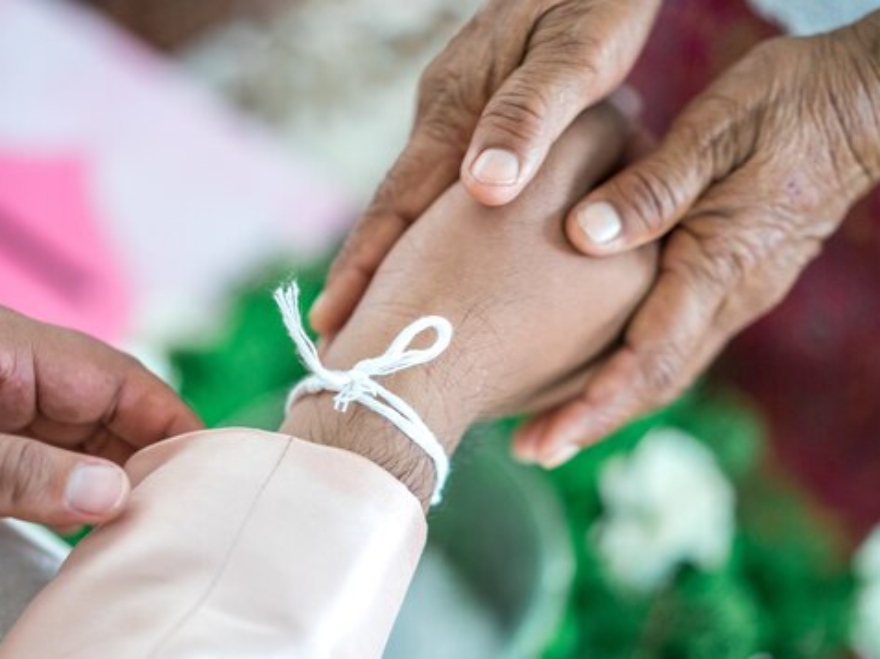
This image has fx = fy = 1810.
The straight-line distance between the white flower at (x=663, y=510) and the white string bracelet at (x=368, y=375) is 26 centimetres.
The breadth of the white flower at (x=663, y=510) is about 7 centimetres.
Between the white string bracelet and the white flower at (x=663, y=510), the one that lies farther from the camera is the white flower.
